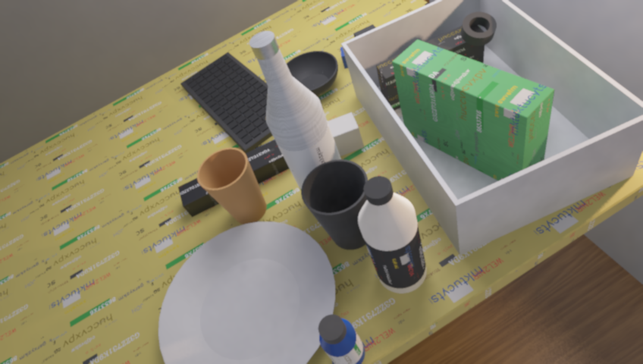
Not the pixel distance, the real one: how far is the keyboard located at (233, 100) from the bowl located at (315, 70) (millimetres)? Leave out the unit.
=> 175
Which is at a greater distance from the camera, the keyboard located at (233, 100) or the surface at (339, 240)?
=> keyboard located at (233, 100)
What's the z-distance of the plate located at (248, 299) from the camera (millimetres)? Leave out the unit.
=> 681
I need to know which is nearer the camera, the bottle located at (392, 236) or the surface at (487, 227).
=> bottle located at (392, 236)
